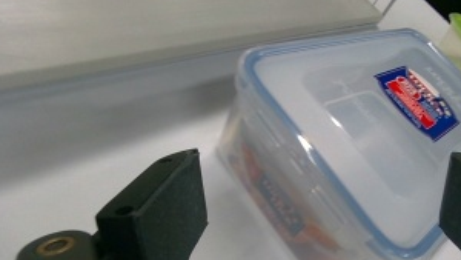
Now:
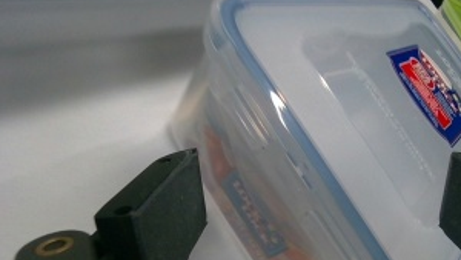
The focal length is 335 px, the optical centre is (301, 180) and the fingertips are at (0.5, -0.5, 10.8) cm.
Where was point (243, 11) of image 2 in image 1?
[260, 62]
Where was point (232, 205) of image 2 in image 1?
[264, 199]
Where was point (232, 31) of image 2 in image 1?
[252, 76]
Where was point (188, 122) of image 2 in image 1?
[230, 142]
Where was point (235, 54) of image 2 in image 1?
[255, 91]
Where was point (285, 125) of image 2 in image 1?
[290, 134]
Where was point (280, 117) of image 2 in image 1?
[287, 127]
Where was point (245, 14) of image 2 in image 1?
[261, 64]
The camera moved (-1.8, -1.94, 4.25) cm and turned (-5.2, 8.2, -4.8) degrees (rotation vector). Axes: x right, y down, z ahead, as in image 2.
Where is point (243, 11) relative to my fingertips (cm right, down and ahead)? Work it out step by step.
Match in image 1: (260, 62)
Lens distortion: small
Without the rotation = (260, 62) rotated by (5.2, -8.2, 4.8) degrees = (220, 17)
Shift in x = 220 - 243 = -23 px
Pixels from centre = 220 - 301 = -81 px
Depth = (focal length * move right - pixels from centre * move ahead) / shift = (335 * (-1.8) - (-81) * 4.25) / (-23) = (-603 - (-344.25)) / (-23) = -258.75 / (-23) = 11.2 cm
Right of the camera = (x - centre x) * depth / focal length = (243 - 301) * 11.2 / 335 = -1.9 cm
Down from the camera = (y - centre y) * depth / focal length = (11 - 180) * 11.2 / 335 = -5.7 cm
From the fingertips = (right, down, depth) - fingertips = (-1.9, -5.7, 11.2) - (0.5, -0.5, 10.8) = (-2.4, -5.2, 0.4) cm
Between the fingers? no
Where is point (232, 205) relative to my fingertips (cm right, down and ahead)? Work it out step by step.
Match in image 1: (264, 199)
Lens distortion: small
Without the rotation = (264, 199) rotated by (5.2, -8.2, 4.8) degrees = (214, 163)
Shift in y = 163 - 205 = -42 px
Pixels from centre = 163 - 180 = -17 px
Depth = (focal length * move down - pixels from centre * move ahead) / shift = (335 * (-1.94) - (-17) * 4.25) / (-42) = (-649.9 - (-72.25)) / (-42) = -577.65 / (-42) = 13.8 cm
Right of the camera = (x - centre x) * depth / focal length = (232 - 301) * 13.8 / 335 = -2.8 cm
Down from the camera = (y - centre y) * depth / focal length = (205 - 180) * 13.8 / 335 = 1.0 cm
From the fingertips = (right, down, depth) - fingertips = (-2.8, 1.0, 13.8) - (0.5, -0.5, 10.8) = (-3.3, 1.5, 3.0) cm
Between the fingers? no
